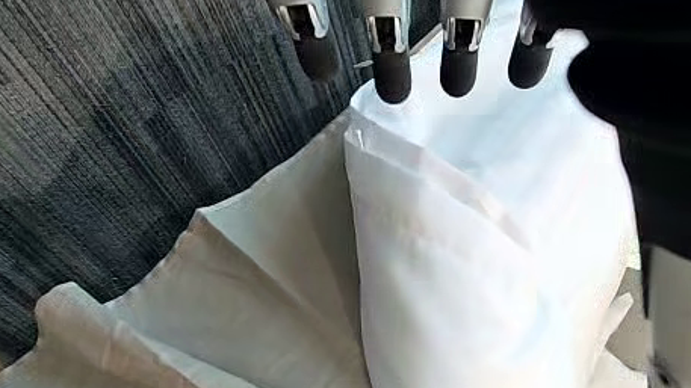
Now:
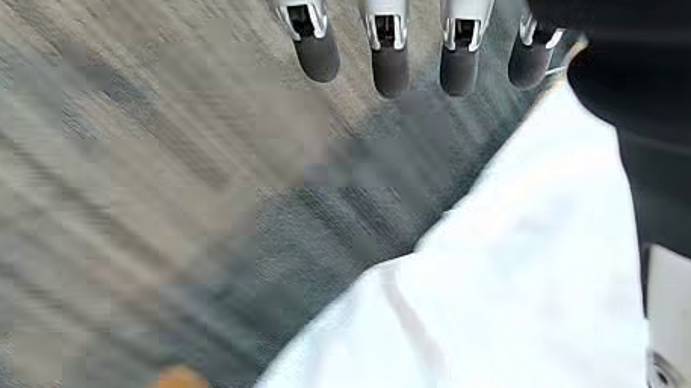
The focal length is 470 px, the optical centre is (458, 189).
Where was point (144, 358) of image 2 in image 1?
out of view
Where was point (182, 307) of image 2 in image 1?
out of view
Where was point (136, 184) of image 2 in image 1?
out of view
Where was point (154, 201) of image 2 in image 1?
out of view
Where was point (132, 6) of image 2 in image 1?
out of view
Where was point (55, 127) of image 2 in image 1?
out of view
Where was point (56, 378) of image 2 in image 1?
out of view
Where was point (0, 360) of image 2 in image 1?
out of view
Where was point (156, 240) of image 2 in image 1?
out of view
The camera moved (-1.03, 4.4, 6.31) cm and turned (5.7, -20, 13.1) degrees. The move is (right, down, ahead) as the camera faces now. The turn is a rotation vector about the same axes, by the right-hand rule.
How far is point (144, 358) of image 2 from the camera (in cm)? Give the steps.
In image 1: out of view, so can't triangulate
Estimated depth ~ 56.1 cm
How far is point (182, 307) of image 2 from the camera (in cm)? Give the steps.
In image 1: out of view, so can't triangulate
Estimated depth ~ 57.6 cm
